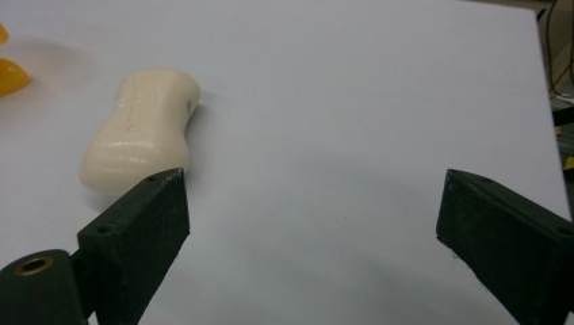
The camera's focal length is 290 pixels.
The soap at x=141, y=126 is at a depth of 5.6 inches.
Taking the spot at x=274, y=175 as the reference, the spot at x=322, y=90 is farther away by 2.2 inches.
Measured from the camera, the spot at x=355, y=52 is 10.0 inches away.
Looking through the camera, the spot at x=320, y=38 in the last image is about 10.8 inches away.
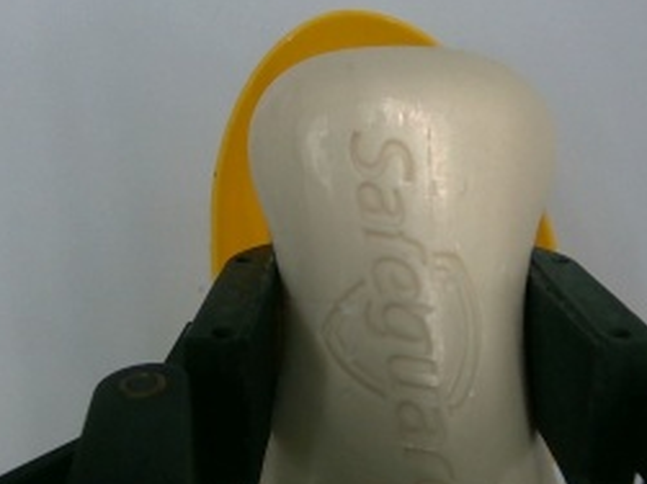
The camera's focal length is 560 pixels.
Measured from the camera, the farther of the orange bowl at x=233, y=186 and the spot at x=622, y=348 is the orange bowl at x=233, y=186.
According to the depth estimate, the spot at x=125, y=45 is 7.2 inches from the camera.
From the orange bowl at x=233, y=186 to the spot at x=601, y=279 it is 4.7 inches.
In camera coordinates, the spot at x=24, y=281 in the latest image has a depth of 6.8 inches.
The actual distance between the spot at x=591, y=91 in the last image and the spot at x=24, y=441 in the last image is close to 8.1 inches.
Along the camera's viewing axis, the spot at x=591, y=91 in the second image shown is 7.1 inches out.
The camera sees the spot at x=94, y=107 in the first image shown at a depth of 8.0 inches.
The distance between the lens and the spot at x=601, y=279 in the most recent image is 6.7 inches.
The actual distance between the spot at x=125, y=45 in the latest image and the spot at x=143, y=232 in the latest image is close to 2.4 inches.
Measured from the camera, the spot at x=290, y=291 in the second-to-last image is 4.6 inches away.
